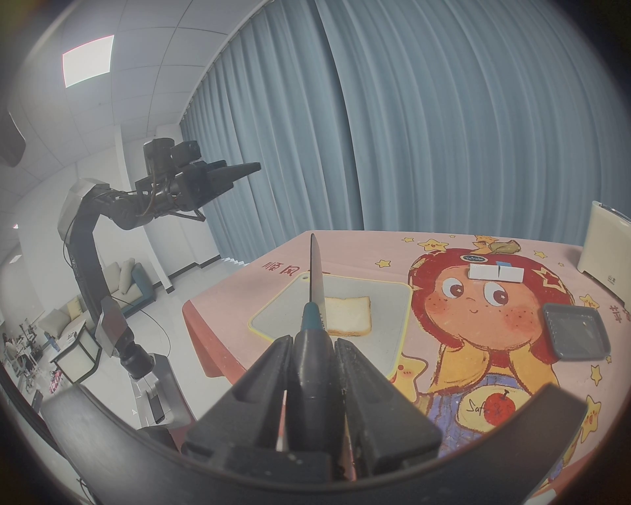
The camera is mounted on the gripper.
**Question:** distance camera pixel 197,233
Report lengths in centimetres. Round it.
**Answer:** 290 centimetres

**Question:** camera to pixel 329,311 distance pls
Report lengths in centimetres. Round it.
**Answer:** 27 centimetres

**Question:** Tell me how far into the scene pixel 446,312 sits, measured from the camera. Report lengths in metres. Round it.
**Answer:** 0.21 metres

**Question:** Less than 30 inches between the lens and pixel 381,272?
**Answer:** Yes

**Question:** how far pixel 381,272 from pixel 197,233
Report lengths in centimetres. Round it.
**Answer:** 355 centimetres

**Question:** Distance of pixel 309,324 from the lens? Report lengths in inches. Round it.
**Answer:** 3 inches

